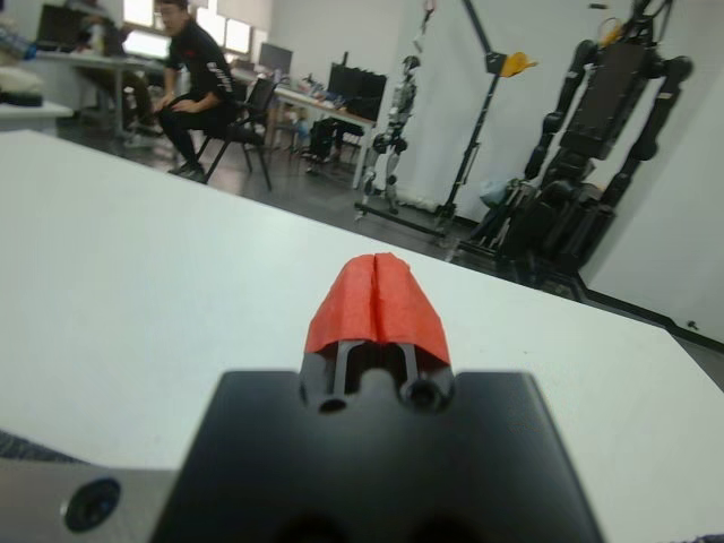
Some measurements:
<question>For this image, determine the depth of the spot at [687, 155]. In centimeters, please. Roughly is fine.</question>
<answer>212 centimeters</answer>
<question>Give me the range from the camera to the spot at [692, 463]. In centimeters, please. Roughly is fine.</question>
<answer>34 centimeters</answer>
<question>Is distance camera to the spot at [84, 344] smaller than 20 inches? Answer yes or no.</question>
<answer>Yes</answer>
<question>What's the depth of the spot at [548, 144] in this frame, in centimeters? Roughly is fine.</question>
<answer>184 centimeters</answer>
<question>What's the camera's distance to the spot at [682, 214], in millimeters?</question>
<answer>2233 millimeters</answer>
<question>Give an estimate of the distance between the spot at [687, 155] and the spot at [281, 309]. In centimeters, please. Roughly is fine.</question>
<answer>288 centimeters</answer>
